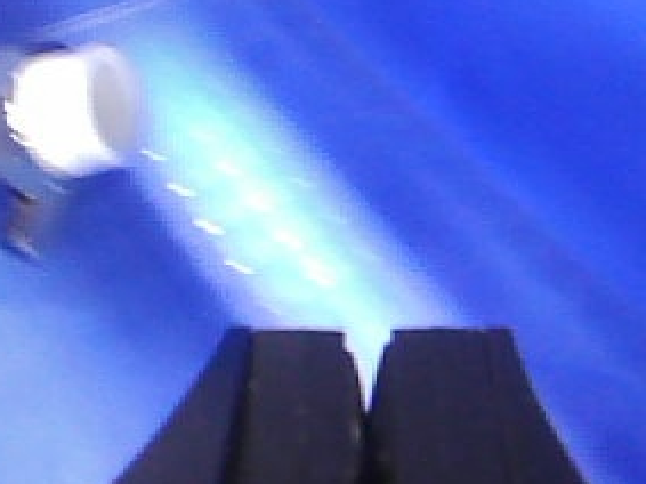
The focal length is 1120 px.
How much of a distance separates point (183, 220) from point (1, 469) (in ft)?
0.339

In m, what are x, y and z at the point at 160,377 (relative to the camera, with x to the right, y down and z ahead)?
(-0.049, 0.041, 0.346)

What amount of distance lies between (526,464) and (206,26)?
15.49 inches

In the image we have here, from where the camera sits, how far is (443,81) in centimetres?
41.4

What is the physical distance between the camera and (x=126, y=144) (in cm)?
36.2

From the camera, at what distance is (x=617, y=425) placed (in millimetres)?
352

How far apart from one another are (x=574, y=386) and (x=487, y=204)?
2.97 inches

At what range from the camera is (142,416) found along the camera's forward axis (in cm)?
33.6

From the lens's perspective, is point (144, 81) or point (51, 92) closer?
point (51, 92)

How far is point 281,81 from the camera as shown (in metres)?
0.440

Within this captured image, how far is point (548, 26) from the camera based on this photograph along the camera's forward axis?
35.6 cm

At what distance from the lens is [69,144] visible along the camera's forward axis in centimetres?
34.9

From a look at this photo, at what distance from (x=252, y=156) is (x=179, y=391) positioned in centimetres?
10.6

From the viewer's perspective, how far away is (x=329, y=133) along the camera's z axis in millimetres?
422

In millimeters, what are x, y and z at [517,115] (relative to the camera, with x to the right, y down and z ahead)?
(69, -45, 388)

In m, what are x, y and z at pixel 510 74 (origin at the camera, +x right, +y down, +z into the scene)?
(0.066, -0.059, 0.383)

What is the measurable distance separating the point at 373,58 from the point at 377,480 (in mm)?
365

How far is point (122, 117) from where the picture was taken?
359mm

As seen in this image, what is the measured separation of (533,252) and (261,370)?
30.2 cm
